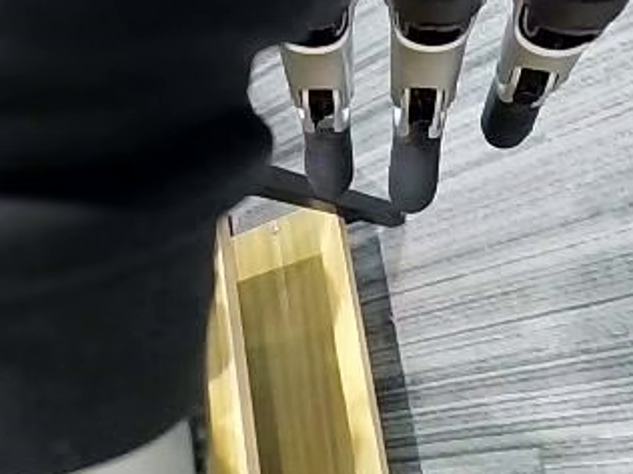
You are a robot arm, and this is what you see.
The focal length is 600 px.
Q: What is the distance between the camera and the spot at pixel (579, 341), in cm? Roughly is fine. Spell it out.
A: Fifty-eight centimetres
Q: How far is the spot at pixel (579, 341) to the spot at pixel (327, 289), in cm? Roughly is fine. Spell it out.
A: Twenty-six centimetres
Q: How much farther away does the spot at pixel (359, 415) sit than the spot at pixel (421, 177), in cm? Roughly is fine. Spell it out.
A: Forty-four centimetres
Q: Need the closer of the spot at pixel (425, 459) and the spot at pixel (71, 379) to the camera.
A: The spot at pixel (71, 379)
